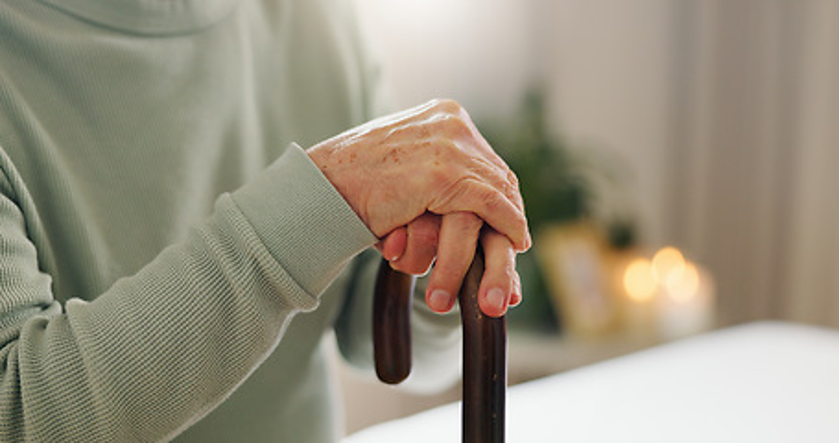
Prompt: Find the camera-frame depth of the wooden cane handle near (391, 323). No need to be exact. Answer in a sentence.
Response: Relative to the camera, the wooden cane handle near (391, 323) sits at a depth of 774 mm.

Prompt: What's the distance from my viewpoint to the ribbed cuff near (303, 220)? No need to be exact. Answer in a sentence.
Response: The range from the camera to the ribbed cuff near (303, 220) is 688 mm.

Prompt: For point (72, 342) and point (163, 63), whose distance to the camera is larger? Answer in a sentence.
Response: Depth comparison of point (72, 342) and point (163, 63): the farther is point (163, 63).

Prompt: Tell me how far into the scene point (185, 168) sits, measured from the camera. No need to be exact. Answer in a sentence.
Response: As far as I can tell, point (185, 168) is 877 mm from the camera.

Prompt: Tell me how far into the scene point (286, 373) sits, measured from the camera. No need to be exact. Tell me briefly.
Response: The distance from the camera to point (286, 373) is 938 mm.

